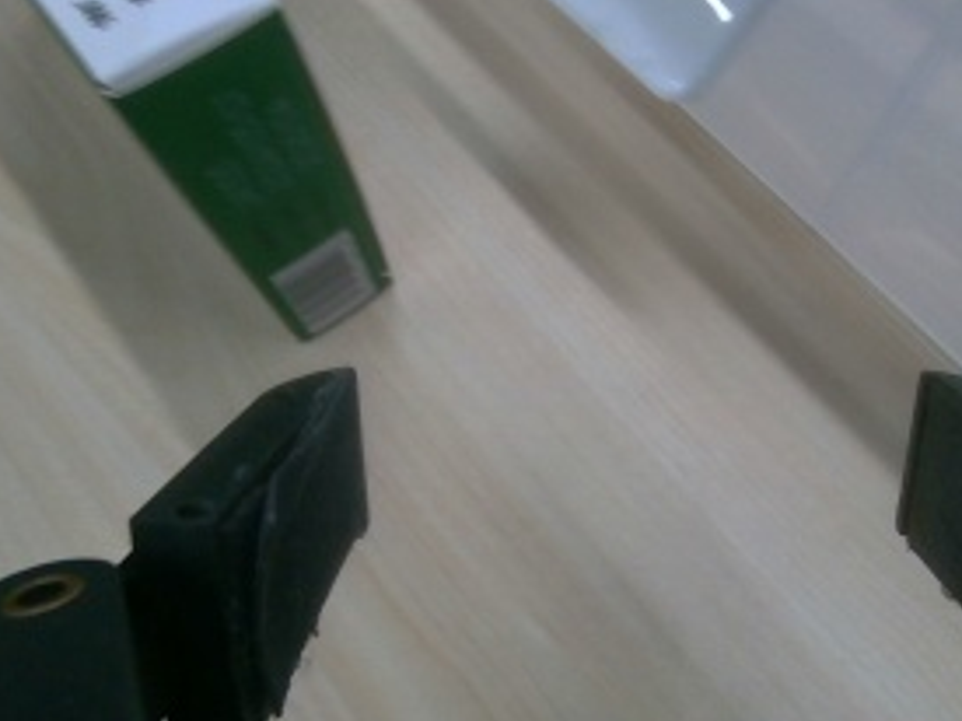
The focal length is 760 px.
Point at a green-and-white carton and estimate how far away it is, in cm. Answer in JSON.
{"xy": [162, 15], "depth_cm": 10.4}
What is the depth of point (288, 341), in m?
0.186
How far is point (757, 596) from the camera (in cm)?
17.1
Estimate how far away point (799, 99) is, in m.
0.222
